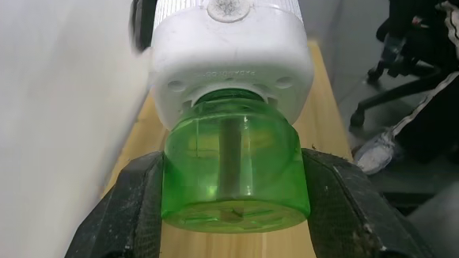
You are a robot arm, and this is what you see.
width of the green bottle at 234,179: 40 millimetres.
